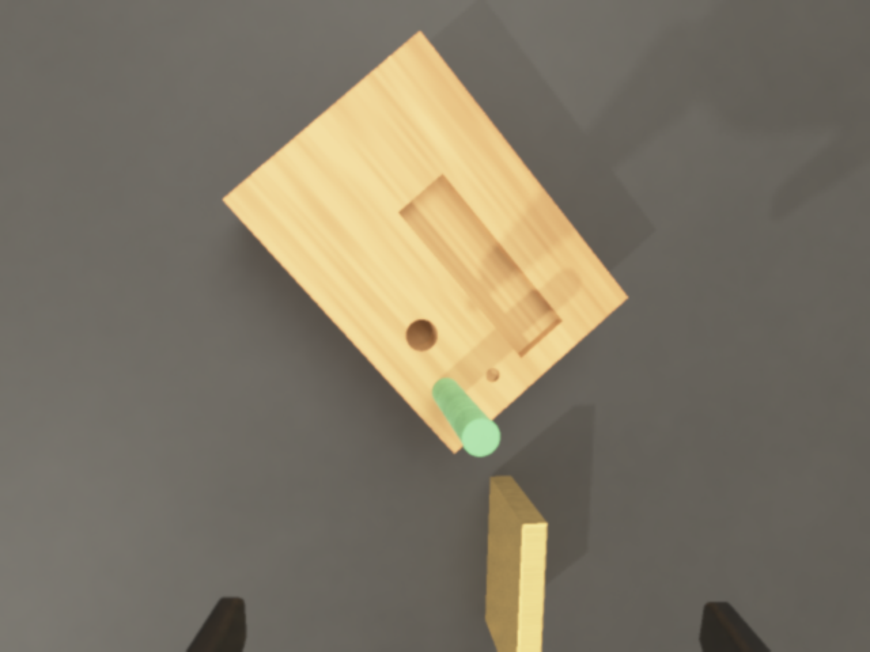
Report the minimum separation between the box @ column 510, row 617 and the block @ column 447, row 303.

about 3.5 centimeters

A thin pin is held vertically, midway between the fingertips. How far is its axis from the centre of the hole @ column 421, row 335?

about 4.8 centimeters

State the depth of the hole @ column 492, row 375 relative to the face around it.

about 0.3 centimeters

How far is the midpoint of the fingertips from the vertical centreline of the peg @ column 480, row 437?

about 2.9 centimeters

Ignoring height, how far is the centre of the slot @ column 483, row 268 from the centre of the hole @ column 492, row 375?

about 4.0 centimeters

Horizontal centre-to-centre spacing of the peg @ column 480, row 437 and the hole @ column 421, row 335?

about 2.3 centimeters

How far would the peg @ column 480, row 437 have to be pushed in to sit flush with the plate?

about 5.7 centimeters

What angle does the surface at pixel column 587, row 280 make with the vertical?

about 90 deg

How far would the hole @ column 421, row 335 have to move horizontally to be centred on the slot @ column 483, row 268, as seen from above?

about 3.3 centimeters

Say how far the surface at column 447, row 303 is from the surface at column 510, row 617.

about 12.9 centimeters

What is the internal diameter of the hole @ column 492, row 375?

about 0.5 centimeters

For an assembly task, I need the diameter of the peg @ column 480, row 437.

about 1.1 centimeters

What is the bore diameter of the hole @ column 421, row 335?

about 1.2 centimeters

